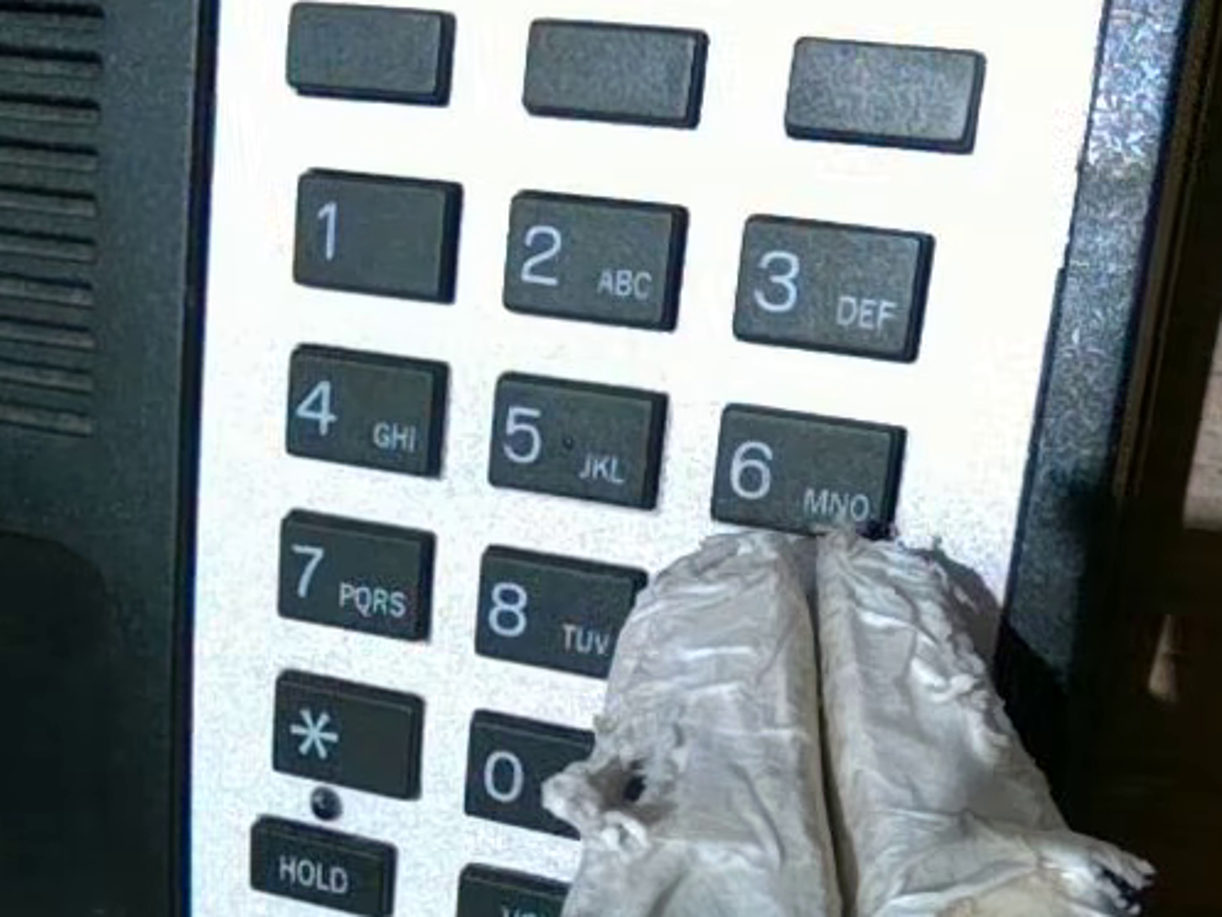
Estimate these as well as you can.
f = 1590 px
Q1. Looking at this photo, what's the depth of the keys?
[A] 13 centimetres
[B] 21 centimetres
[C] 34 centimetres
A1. [A]

